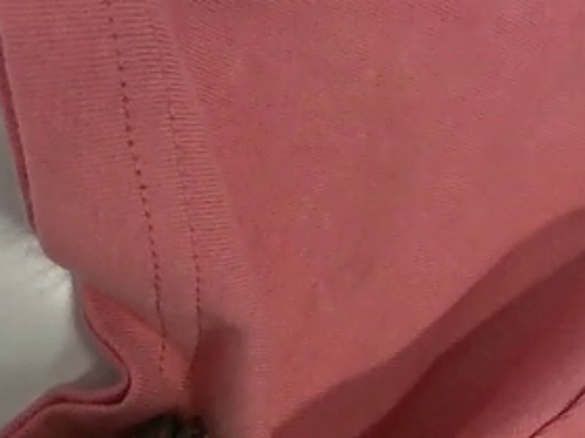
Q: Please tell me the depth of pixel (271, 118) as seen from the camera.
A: 13.9 cm
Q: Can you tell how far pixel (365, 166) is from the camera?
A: 15.0 cm
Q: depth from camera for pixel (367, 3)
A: 14.5 cm
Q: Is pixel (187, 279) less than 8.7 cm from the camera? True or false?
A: false
